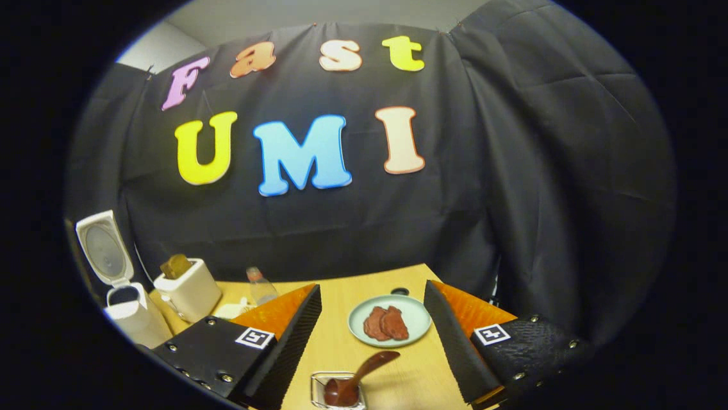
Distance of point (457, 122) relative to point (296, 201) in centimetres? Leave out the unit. 75.3
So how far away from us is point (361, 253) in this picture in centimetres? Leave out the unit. 77.3
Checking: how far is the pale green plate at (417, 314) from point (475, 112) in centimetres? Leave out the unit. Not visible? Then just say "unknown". 91.7
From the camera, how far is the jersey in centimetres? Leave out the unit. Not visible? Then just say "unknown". unknown
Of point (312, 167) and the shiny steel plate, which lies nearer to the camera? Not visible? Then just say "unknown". unknown
